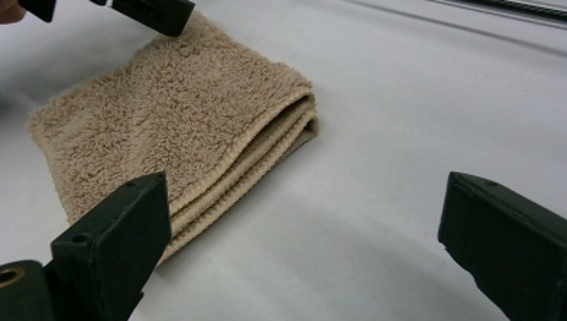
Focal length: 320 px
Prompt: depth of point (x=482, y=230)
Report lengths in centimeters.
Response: 7.7 centimeters.

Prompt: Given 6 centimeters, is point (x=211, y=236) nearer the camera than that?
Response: No.

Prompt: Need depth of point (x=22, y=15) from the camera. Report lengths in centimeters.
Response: 19.2 centimeters.

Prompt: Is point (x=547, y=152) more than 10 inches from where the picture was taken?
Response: No.

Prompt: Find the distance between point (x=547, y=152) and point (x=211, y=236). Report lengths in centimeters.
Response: 15.0 centimeters.

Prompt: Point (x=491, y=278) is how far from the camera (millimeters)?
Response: 75 millimeters.

